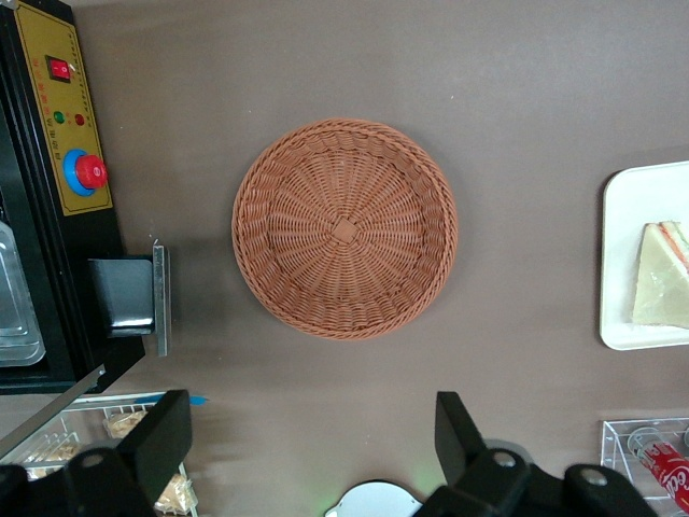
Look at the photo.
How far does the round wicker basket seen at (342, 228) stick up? 5.9 cm
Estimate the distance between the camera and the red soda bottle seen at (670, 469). 57.1 cm
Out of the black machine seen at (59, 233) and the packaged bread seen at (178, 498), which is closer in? the black machine
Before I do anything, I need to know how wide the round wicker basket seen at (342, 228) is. 28.9 cm
